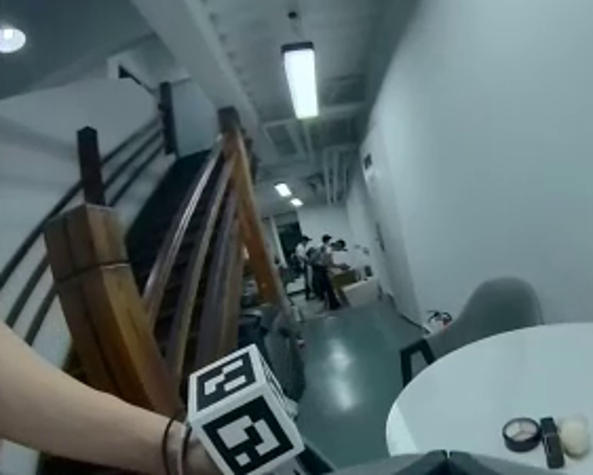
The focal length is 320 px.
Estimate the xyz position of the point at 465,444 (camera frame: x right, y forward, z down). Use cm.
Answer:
(19.6, 31.7, 27.0)

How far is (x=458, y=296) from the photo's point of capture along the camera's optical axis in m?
1.57

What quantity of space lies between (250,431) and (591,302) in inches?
33.08

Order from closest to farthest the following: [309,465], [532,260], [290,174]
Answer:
[309,465]
[532,260]
[290,174]

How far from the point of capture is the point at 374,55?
2.53m

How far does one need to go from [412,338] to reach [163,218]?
8.957 ft

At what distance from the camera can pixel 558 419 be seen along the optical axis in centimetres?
26.9

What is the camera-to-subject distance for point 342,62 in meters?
2.87

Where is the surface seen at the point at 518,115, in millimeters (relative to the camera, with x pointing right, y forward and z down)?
(619, 793, -409)

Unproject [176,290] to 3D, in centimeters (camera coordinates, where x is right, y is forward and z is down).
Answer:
(-55.7, 156.5, 22.3)

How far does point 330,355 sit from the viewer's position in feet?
9.93

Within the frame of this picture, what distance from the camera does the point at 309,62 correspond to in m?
2.20

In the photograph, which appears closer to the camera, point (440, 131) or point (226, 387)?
point (226, 387)

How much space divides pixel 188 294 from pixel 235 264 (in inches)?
41.36

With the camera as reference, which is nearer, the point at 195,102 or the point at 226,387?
the point at 226,387

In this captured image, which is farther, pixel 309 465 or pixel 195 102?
pixel 195 102

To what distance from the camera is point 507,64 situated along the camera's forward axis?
79.9 cm

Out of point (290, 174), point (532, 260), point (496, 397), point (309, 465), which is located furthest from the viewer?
point (290, 174)

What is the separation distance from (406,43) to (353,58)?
118.8 cm

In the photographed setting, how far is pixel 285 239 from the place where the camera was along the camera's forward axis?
498.9 centimetres

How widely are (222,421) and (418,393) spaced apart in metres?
0.40

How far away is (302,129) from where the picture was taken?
3.93 metres

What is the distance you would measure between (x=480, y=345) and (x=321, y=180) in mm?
4453
